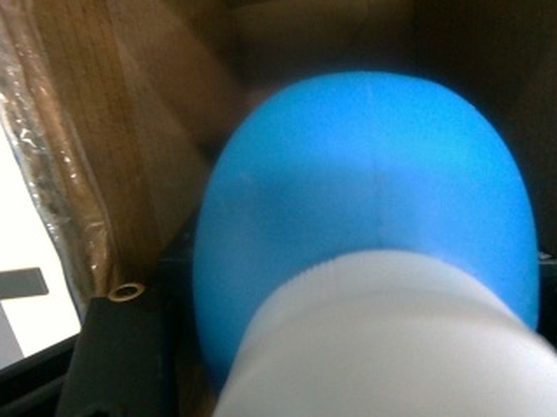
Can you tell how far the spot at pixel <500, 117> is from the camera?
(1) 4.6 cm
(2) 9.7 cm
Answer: 2
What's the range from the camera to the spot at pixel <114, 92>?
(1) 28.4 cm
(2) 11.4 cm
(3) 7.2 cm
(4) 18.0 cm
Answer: 3
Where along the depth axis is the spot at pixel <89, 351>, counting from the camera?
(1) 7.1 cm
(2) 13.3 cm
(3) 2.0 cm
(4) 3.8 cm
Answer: 1
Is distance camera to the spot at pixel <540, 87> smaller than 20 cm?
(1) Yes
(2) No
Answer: 1
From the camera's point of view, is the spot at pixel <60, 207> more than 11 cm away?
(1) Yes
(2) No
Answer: 2
